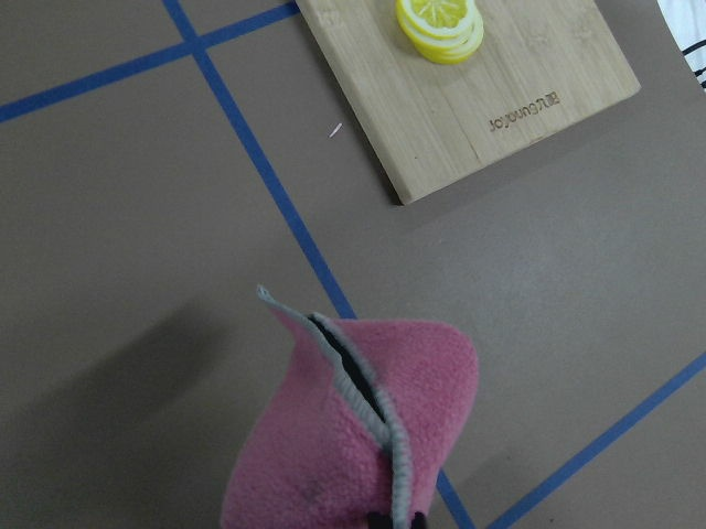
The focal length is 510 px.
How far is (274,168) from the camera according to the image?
352 millimetres

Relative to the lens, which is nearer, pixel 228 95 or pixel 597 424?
pixel 228 95

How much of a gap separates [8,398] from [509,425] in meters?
0.321

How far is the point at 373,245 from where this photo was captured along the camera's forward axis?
1.187 ft

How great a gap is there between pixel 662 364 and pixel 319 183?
0.310 meters

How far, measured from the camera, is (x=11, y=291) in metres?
0.299

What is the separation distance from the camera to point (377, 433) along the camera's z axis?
15.8cm

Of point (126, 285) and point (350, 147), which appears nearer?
point (126, 285)

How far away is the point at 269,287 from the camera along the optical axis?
13.33 inches

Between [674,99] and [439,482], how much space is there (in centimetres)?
39.1

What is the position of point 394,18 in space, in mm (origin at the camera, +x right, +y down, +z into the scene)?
(30, -181, 378)

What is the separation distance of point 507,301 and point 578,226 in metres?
0.091

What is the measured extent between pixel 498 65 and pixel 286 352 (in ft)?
0.884

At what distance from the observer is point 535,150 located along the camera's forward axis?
408mm

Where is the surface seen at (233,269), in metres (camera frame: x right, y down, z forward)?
(-0.079, 0.004, 0.334)

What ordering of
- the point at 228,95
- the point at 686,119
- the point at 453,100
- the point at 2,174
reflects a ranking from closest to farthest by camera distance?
the point at 2,174 < the point at 228,95 < the point at 453,100 < the point at 686,119

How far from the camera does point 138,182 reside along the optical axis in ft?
1.074

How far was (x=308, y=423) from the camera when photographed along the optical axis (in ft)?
0.550

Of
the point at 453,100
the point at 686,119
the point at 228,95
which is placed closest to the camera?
the point at 228,95

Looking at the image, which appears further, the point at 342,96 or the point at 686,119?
the point at 686,119

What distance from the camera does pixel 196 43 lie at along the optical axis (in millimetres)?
352

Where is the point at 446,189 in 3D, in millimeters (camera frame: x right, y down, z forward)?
(69, -56, 383)

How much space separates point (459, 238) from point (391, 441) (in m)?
0.243
